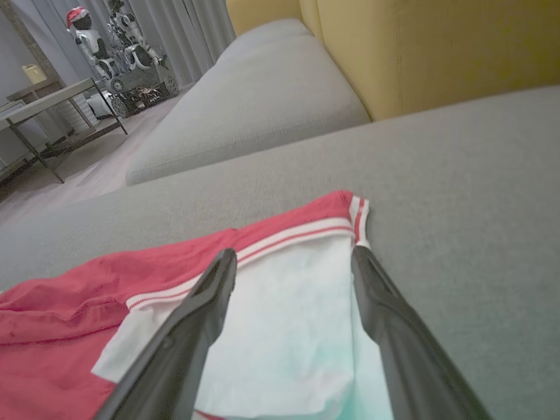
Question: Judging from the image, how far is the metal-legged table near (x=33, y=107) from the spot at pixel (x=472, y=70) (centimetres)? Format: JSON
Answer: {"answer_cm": 228.4}

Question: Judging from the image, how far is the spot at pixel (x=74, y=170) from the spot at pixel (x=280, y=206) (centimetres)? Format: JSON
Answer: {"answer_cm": 237.8}

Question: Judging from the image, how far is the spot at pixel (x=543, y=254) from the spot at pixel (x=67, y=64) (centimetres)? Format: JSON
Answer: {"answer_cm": 452.1}

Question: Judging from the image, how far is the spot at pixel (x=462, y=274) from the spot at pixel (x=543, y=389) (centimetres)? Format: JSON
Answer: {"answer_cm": 6.8}

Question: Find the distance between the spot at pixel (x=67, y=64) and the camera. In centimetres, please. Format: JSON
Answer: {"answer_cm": 343.6}

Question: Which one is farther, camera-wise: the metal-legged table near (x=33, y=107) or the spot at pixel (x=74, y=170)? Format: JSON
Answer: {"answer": "spot at pixel (x=74, y=170)"}

